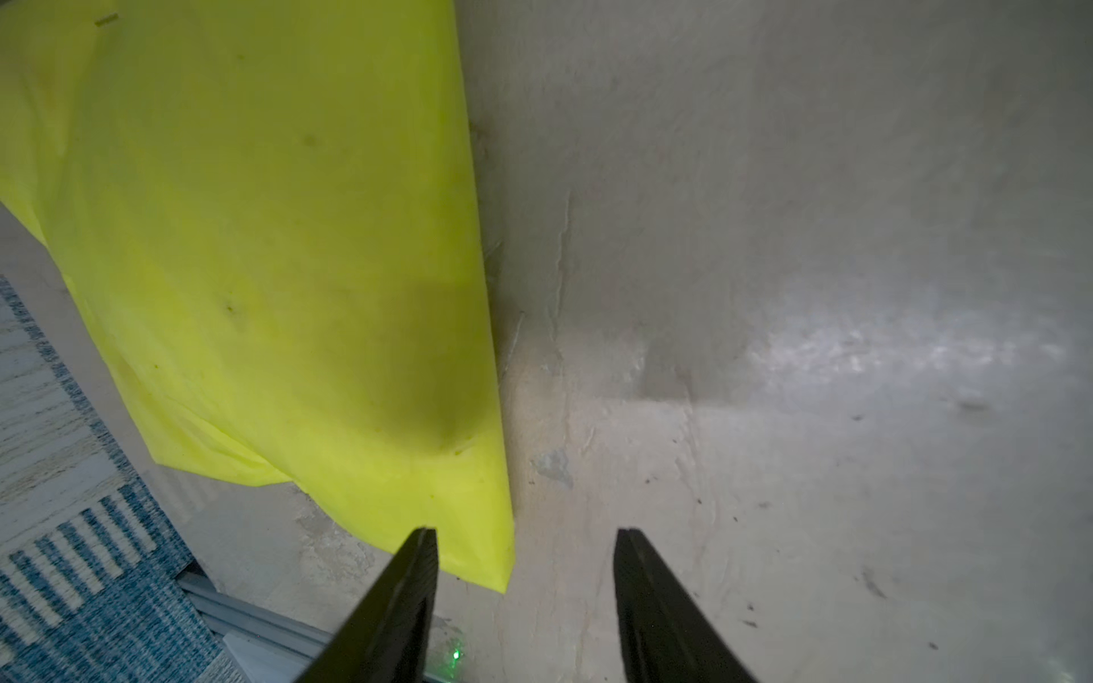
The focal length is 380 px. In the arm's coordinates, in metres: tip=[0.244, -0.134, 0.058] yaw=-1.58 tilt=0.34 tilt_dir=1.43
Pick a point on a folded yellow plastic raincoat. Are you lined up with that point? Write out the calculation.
Folded yellow plastic raincoat: pixel (267, 235)
Spot straight below the gripper: (579, 430)
Offset right in the picture ≈ -0.080 m
Offset up in the picture ≈ 0.065 m
Picture right, in the arm's axes = (cos(yaw), sin(yaw)) = (cos(-1.58), sin(-1.58)) = (-0.009, -1.000)
Picture up, in the arm's axes = (-sin(yaw), cos(yaw)) = (1.000, -0.009)
Move = offset right * picture right + offset up * picture up = -0.080 * (-0.009, -1.000) + 0.065 * (1.000, -0.009) = (0.066, 0.079) m
Target = tip + move = (0.244, -0.134) + (0.066, 0.079) = (0.310, -0.055) m
Length of the move = sqrt(0.066^2 + 0.079^2) = 0.103 m
Lined up (within 0.02 m)? 0.103 >= 0.02, so no
